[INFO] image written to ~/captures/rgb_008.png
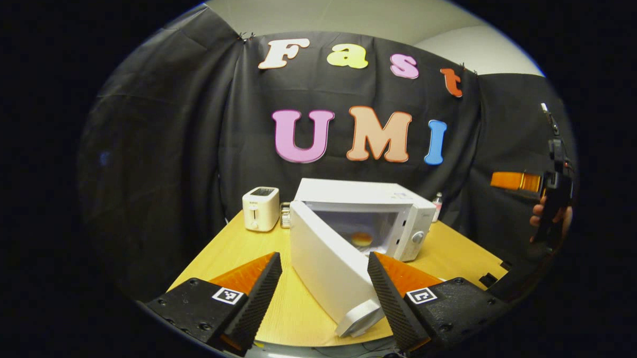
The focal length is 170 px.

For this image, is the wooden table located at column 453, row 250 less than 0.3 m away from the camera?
no
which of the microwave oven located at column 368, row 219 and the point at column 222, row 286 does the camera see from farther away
the microwave oven located at column 368, row 219
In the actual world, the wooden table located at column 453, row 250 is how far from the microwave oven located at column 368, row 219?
approx. 0.439 m
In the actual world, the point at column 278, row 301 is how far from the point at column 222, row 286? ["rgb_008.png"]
approx. 0.314 m
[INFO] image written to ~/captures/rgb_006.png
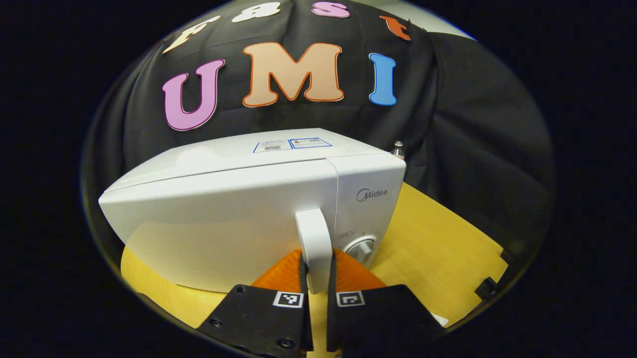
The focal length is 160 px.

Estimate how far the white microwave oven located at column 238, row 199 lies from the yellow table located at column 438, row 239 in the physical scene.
approx. 0.457 m
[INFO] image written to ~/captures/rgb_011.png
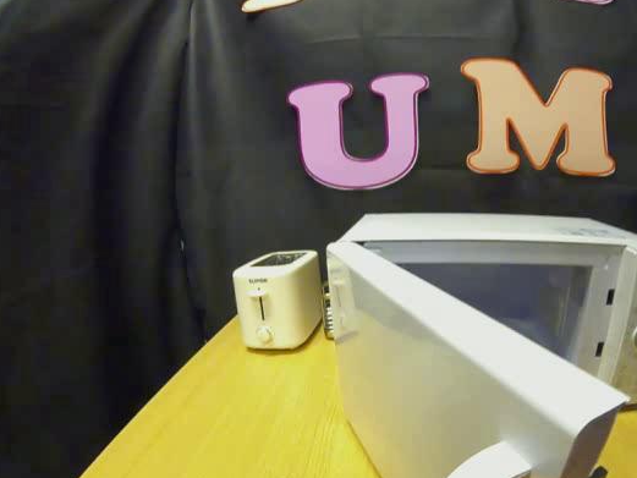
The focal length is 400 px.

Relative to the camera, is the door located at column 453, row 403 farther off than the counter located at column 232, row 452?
no
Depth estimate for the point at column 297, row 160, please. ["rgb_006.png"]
approx. 0.131 m
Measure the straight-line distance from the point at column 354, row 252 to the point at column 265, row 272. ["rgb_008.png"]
approx. 0.128 m
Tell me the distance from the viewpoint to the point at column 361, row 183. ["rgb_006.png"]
approx. 0.129 m
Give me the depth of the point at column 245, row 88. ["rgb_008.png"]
approx. 0.777 m
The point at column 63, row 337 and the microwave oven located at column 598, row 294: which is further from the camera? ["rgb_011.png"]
the point at column 63, row 337
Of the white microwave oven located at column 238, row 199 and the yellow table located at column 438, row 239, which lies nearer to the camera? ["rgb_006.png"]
the white microwave oven
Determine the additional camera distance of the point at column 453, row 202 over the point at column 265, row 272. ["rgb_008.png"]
approx. 0.802 m
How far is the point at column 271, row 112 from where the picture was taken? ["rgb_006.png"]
approx. 0.480 m
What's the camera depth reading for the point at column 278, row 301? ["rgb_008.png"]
approx. 0.285 m
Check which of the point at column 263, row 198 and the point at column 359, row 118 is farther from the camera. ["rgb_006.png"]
the point at column 359, row 118
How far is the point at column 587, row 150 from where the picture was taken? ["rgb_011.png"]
approx. 0.710 m
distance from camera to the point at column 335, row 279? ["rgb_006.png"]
approx. 0.088 m
